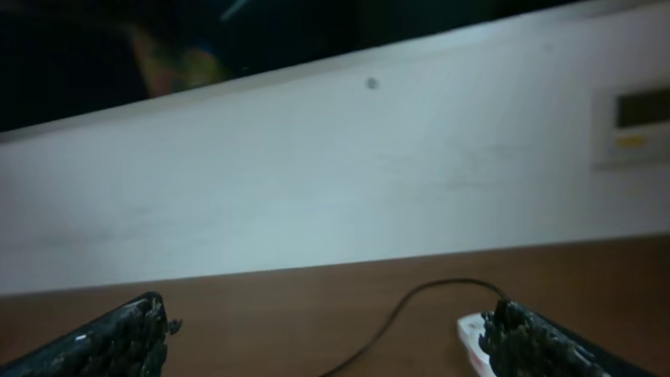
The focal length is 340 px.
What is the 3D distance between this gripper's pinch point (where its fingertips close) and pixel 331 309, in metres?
0.480

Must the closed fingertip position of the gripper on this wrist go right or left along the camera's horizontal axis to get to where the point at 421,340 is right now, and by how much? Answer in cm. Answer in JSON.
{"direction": "right", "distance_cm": 11.8}

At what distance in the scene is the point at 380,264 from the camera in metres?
0.659

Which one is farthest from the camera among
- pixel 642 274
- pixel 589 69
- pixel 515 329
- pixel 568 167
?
pixel 568 167

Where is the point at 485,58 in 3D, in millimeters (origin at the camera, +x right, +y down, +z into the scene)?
(247, -209, 545)

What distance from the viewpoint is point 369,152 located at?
61.6cm

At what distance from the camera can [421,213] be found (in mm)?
633

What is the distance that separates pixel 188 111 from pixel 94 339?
647 mm

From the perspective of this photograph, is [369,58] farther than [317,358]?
Yes

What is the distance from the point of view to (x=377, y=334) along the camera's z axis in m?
0.471

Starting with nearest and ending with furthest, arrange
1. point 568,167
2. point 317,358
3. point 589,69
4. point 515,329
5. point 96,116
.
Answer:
point 515,329
point 317,358
point 589,69
point 568,167
point 96,116

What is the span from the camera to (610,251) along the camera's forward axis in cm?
55.4

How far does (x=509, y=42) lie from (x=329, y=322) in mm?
520

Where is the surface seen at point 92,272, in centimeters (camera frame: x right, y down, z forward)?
(-56.4, 20.0, 79.4)

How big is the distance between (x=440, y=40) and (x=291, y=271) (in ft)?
1.667

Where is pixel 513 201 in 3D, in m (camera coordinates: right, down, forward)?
(0.323, 0.025, 0.602)

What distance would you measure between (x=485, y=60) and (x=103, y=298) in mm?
888

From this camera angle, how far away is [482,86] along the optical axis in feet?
1.828

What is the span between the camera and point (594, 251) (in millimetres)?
562

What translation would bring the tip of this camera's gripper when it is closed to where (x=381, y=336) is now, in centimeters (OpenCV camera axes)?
(6.8, 17.0, 37.3)

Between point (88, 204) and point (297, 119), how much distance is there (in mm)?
516

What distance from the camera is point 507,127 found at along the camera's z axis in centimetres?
56.8

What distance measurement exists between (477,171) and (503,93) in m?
0.134

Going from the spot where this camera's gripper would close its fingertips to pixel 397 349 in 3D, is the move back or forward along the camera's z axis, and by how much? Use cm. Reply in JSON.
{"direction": "forward", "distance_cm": 34.4}

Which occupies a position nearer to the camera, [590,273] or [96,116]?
[590,273]

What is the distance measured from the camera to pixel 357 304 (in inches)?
21.63

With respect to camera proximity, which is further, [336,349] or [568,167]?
[568,167]
